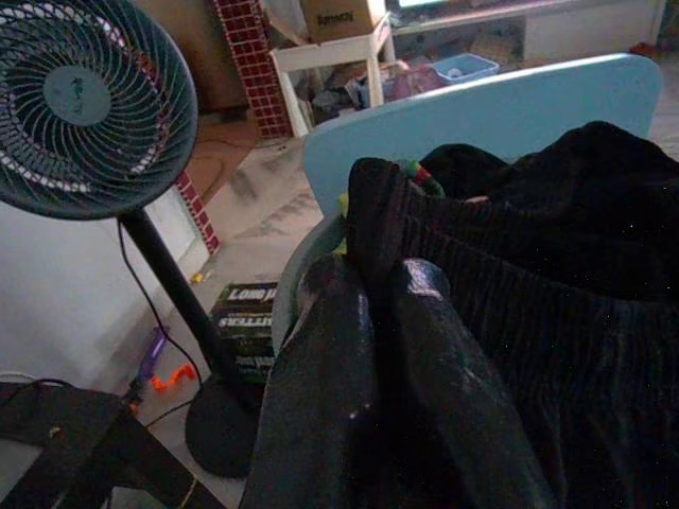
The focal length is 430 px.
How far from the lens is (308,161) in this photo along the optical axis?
459mm

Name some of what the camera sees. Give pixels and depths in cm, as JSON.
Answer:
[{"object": "black garment", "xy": [510, 318], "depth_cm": 11.6}]

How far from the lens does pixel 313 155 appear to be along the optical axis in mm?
456

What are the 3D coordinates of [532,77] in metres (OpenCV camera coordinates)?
(0.188, -0.179, 0.431)

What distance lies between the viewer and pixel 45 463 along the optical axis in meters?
0.447

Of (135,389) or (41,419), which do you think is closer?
(41,419)

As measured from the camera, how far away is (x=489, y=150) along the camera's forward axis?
1.491ft

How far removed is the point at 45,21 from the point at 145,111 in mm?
124

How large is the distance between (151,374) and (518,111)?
986mm

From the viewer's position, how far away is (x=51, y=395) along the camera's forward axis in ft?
1.684

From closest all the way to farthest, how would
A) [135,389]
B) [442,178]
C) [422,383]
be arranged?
[422,383] < [442,178] < [135,389]

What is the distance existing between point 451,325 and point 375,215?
33 mm

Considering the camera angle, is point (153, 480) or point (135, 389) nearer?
point (153, 480)

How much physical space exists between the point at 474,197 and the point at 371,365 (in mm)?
340

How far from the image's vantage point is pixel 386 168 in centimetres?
9.7

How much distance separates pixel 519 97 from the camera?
437 mm

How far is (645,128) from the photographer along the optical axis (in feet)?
1.485

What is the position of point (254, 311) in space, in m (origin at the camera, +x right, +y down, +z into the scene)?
(-0.196, 0.121, 0.940)
